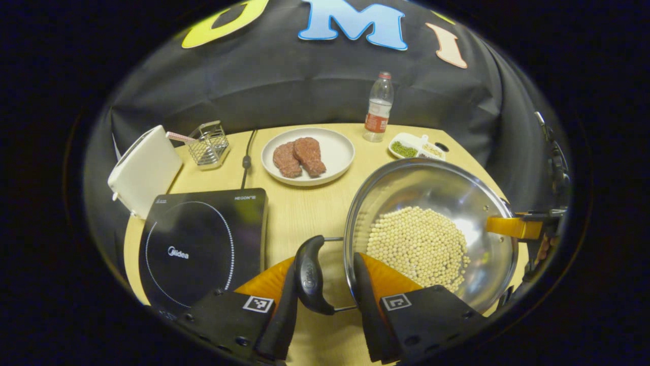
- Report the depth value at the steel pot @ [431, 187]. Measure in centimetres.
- 22.6 centimetres
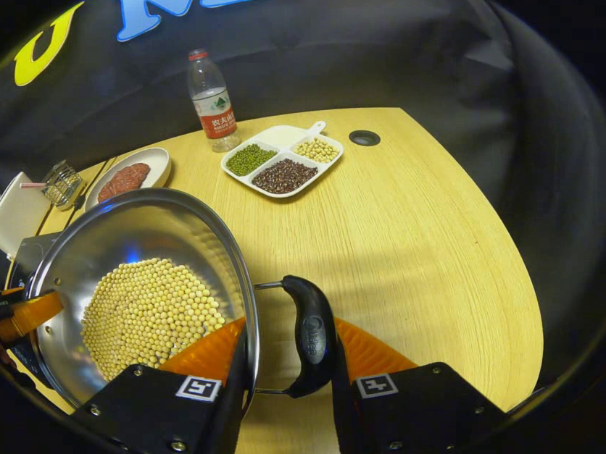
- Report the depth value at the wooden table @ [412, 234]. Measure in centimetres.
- 24.5 centimetres
